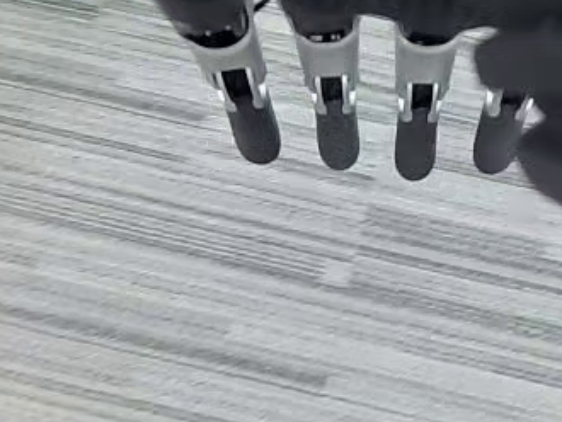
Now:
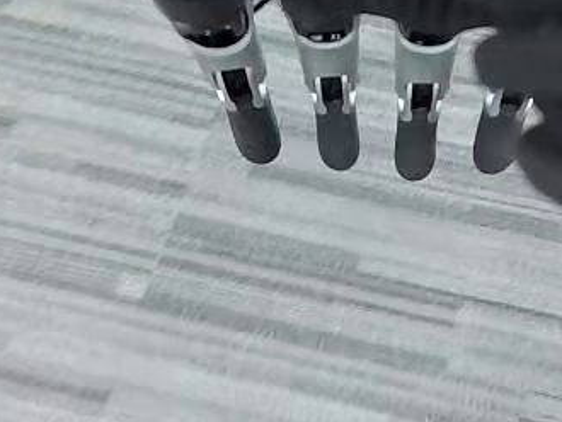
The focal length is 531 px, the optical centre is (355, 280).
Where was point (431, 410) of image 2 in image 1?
out of view
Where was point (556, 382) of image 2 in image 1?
out of view
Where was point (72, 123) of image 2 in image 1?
hidden
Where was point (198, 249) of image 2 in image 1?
[392, 239]
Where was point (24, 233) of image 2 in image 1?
[225, 224]
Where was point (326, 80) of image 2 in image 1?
on the gripper
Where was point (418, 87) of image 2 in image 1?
on the gripper
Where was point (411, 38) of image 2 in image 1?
on the gripper
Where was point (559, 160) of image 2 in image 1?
on the gripper
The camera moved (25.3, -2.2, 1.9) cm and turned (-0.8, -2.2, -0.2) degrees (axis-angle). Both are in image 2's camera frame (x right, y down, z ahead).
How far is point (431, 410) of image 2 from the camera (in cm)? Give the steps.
Same point in image 1: out of view, so can't triangulate
Depth ~ 57.5 cm
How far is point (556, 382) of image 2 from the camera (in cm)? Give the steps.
Same point in image 1: out of view, so can't triangulate
Depth ~ 58.6 cm
